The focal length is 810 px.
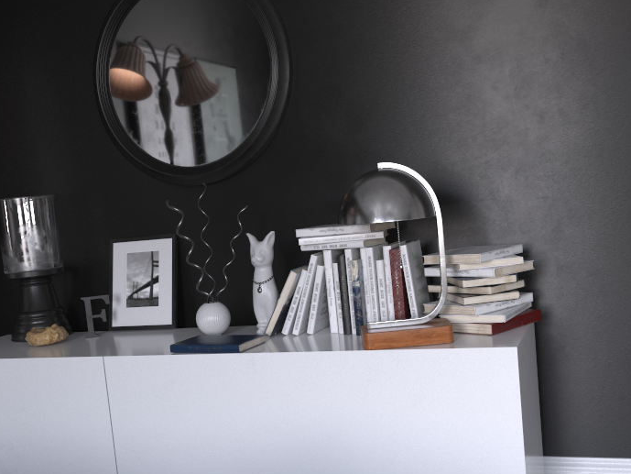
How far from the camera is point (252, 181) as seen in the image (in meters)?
3.39

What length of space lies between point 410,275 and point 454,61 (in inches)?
33.1

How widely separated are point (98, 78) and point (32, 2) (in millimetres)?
520

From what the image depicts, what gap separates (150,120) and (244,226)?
2.02 ft

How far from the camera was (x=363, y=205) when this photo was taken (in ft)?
8.26

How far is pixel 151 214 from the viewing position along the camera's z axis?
3566 millimetres

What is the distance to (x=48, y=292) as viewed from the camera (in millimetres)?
3552

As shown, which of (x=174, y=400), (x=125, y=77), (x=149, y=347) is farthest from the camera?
(x=125, y=77)

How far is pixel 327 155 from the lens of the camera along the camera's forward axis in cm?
327

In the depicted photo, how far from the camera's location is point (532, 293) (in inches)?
113

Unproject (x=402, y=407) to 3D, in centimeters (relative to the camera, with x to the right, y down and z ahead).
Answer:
(28, 54, 256)

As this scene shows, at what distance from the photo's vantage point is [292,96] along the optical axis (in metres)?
3.30

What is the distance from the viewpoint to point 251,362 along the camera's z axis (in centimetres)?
273

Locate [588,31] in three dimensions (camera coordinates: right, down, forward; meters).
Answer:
(0.95, -0.72, 2.91)

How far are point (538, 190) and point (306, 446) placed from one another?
1.25 m

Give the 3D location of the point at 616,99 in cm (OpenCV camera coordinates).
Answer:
(105, -48, 290)

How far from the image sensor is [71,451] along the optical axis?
9.89ft

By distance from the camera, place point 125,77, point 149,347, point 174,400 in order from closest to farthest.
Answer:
point 174,400 < point 149,347 < point 125,77

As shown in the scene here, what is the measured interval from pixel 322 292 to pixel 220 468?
734 mm

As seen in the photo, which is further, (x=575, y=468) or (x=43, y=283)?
(x=43, y=283)

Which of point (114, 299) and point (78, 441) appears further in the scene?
point (114, 299)

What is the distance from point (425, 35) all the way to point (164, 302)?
1.53 m
